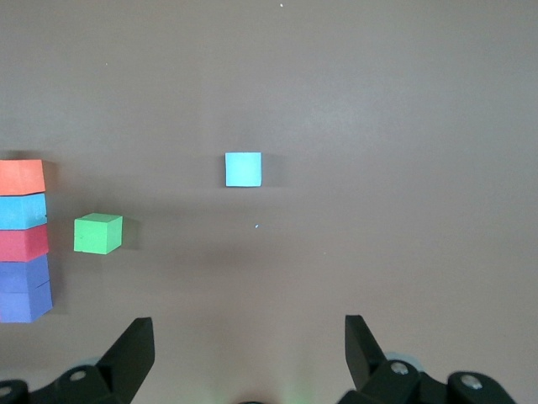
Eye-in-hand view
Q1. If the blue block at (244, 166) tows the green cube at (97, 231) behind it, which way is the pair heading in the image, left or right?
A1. Right

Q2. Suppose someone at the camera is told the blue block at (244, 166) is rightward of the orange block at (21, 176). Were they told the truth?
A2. Yes

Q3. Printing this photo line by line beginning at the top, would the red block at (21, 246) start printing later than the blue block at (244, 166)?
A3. Yes

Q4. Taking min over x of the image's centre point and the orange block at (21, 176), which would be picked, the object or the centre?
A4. The object

